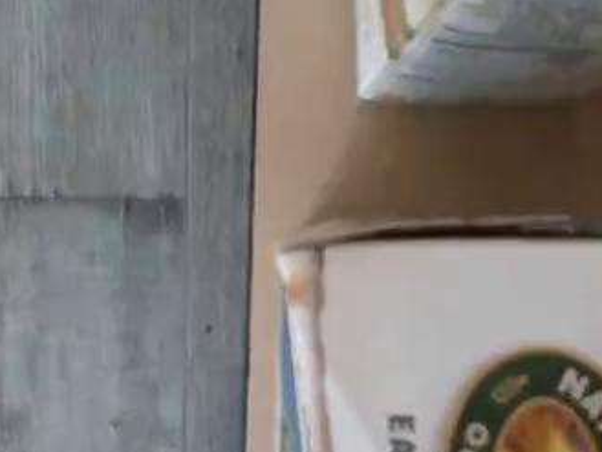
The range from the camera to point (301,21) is 321 millimeters.
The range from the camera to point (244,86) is 399 millimeters.
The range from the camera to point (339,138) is 321 millimeters.
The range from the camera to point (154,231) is 398 millimeters.
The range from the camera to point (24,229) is 398 millimeters.
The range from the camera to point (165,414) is 397 millimeters.
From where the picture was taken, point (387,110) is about 320 millimeters away.
